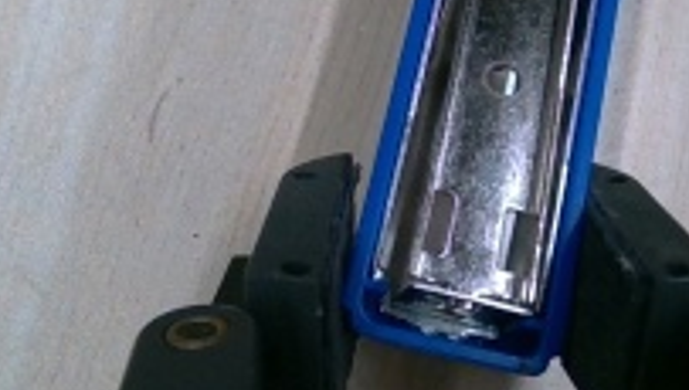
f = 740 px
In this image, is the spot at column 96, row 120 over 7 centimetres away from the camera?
yes
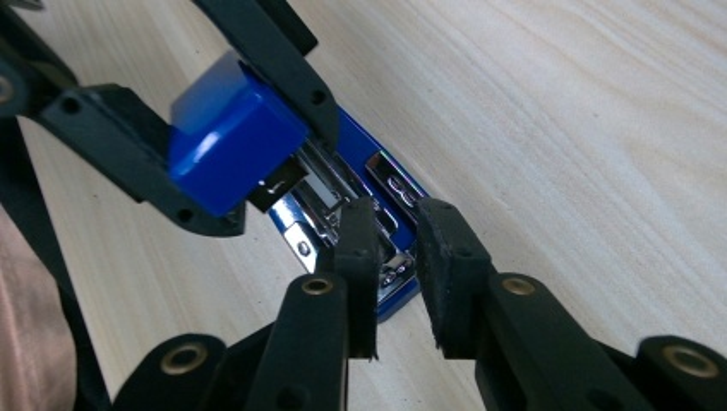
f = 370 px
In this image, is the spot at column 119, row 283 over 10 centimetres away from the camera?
yes
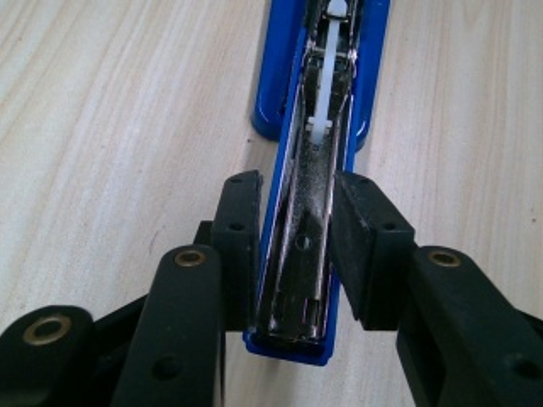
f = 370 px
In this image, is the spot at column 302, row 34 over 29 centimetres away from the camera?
no
